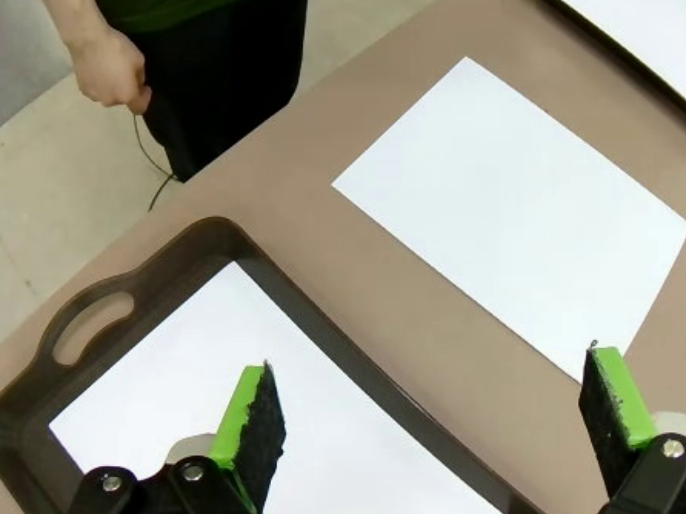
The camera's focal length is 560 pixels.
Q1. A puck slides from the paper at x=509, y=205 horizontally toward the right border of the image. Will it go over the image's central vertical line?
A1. No.

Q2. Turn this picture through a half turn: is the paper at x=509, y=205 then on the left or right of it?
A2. Left.

